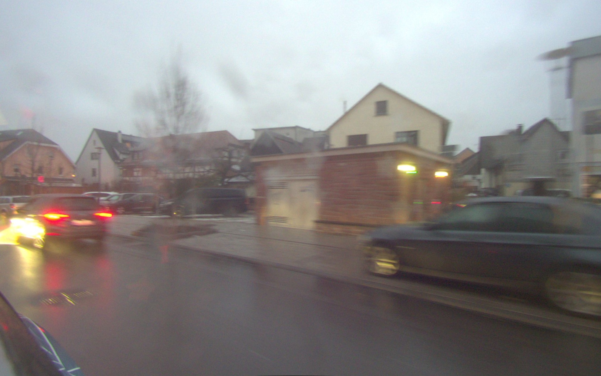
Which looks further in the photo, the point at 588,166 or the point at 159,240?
the point at 588,166

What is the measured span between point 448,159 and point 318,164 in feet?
20.5

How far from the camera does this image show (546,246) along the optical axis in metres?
3.96

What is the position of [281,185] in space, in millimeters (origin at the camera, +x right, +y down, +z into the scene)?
(-599, -55, 13440)

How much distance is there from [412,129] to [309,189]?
48.2 feet

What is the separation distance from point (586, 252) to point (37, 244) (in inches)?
516

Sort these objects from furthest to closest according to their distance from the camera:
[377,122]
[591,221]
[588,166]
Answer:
1. [377,122]
2. [588,166]
3. [591,221]

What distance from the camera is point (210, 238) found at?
1152 centimetres

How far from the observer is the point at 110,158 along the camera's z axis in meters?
57.7

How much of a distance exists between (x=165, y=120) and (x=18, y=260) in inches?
239

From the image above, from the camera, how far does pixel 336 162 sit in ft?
36.8

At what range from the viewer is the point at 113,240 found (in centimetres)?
906

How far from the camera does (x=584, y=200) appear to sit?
4.03m

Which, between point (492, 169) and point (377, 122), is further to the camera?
point (492, 169)

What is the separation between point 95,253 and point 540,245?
9.87 metres

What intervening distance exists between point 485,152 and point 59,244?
5189cm

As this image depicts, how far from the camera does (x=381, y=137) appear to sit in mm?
24650

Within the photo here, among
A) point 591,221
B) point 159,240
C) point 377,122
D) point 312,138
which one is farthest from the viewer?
point 312,138

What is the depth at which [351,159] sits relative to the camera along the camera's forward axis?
1111 centimetres

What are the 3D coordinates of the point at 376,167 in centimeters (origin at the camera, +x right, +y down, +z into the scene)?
(265, -61, 1022)

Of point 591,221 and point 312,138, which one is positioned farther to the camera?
point 312,138

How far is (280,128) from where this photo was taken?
1837 inches

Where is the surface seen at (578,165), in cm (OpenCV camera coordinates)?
(1690, -123, 1867)
